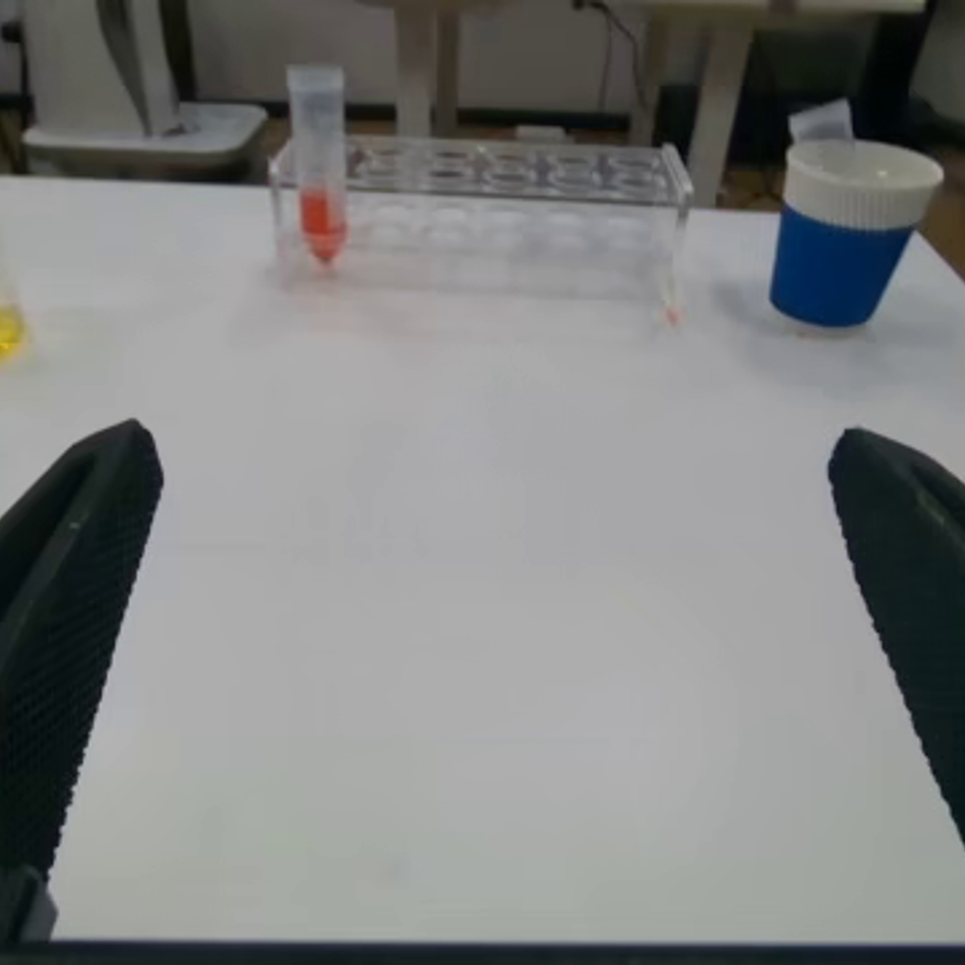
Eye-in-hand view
Question: What is the maximum extent of the blue-and-white paper cup at (861, 186)?
A) 0.365m
B) 0.196m
C) 0.681m
D) 0.105m
Answer: D

Question: Please tell me the depth of the blue-and-white paper cup at (861, 186) as seen from the camera.
A) 0.673m
B) 0.436m
Answer: B

Question: Depth to the emptied test tube at (314, 81), please.
A) 1.032m
B) 0.474m
C) 0.218m
Answer: B

Question: How wide do my fingers need to spread to hold the blue-and-white paper cup at (861, 186)?
A) 0.122m
B) 0.063m
Answer: B

